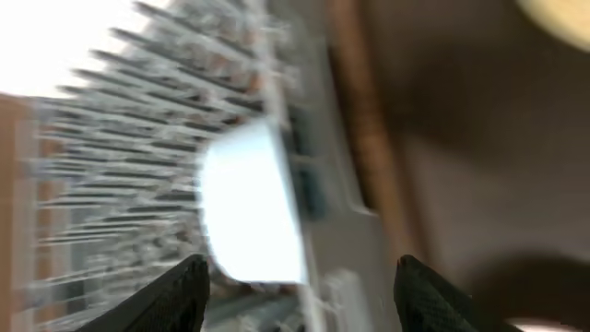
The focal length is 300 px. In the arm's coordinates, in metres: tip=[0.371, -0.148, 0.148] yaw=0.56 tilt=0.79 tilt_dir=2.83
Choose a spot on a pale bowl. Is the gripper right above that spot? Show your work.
Pale bowl: pixel (249, 207)
Going straight down, the gripper lands at: (405, 233)
Error right in the picture ≈ -0.053 m
Error up in the picture ≈ 0.019 m
Picture right, in the arm's axes = (cos(yaw), sin(yaw)) = (cos(0.56), sin(0.56)) = (0.847, 0.531)
Picture up, in the arm's axes = (-sin(yaw), cos(yaw)) = (-0.531, 0.847)
Move = error right × picture right + error up × picture up = -0.053 × (0.847, 0.531) + 0.019 × (-0.531, 0.847) = (-0.055, -0.012) m
Target = tip + move = (0.371, -0.148) + (-0.055, -0.012) = (0.316, -0.160) m
Length of the move = √((-0.055)² + (-0.012)²) = 0.056 m
Lined up (within 0.02 m)? 0.056 ≥ 0.02, so no
